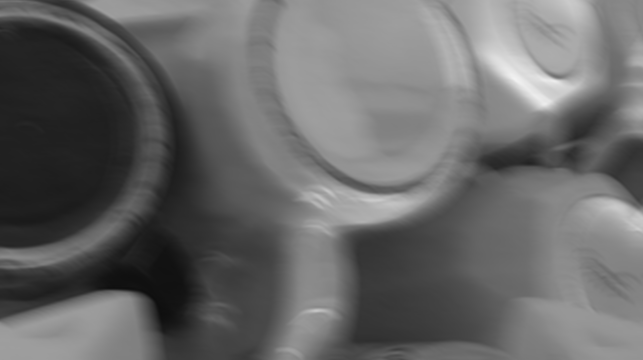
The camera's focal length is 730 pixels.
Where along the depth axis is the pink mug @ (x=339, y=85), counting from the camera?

19.6 cm

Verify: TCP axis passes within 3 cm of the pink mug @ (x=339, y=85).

Yes

